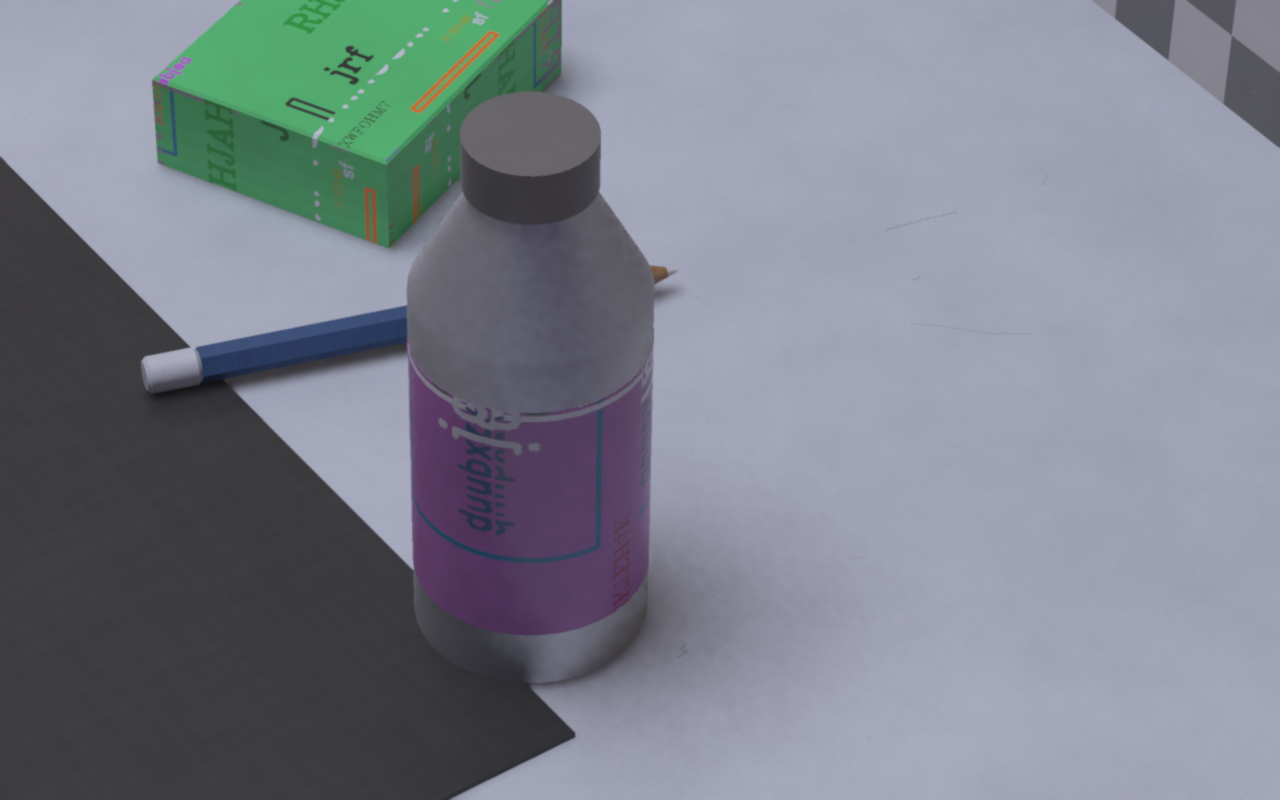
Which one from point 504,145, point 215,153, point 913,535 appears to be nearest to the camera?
point 504,145

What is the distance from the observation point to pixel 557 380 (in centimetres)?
95.1

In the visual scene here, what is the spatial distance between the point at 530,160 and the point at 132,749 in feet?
0.548

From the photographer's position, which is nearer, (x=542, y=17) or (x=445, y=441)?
(x=445, y=441)

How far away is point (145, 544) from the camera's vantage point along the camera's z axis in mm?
1042

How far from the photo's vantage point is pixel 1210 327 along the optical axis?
1.112 metres

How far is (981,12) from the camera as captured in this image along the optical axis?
3.985 feet

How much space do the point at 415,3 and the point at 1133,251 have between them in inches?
7.84

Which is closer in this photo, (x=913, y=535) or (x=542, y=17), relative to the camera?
(x=913, y=535)

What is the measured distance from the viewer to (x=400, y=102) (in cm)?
113.1

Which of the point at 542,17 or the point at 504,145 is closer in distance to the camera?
the point at 504,145

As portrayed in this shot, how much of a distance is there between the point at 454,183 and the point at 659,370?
0.092m

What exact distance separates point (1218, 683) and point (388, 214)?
0.251 m

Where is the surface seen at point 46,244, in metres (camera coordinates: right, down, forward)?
(-0.151, -0.040, 1.128)

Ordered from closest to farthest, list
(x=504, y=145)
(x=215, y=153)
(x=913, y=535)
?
(x=504, y=145), (x=913, y=535), (x=215, y=153)

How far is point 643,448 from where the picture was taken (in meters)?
0.985

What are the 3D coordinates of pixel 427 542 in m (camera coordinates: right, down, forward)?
(-0.048, 0.032, 0.997)

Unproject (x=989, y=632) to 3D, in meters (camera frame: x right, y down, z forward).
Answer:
(0.081, 0.054, 1.025)

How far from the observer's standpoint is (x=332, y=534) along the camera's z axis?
3.430 feet

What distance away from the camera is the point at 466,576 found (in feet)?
3.254

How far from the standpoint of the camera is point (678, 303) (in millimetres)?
1116

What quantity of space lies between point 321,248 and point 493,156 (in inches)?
8.00

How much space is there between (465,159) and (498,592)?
4.26 inches
